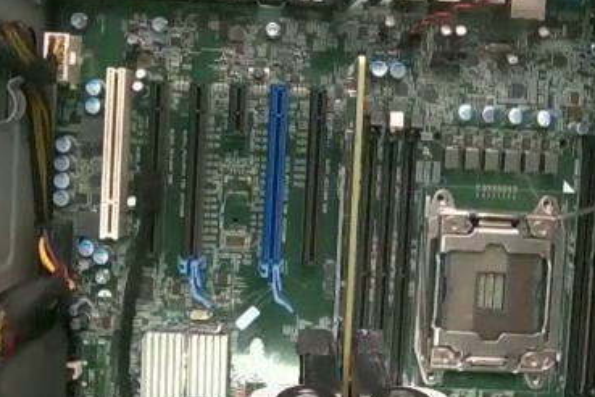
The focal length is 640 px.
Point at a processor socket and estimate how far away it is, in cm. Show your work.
Pixel: (489, 313)
Edges: (486, 372), (492, 212)
Apparent span = √((492 − 486)² + (372 − 212)²) = 160 px
Real span ≈ 8.4 cm
Depth = focal length × real span ÷ apparent span = 640 × 8.4 ÷ 160 = 33.6 cm
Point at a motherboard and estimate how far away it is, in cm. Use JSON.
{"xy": [439, 181], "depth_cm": 33.5}
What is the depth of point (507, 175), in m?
0.336
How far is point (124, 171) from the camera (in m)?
0.325
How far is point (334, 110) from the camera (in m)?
0.334
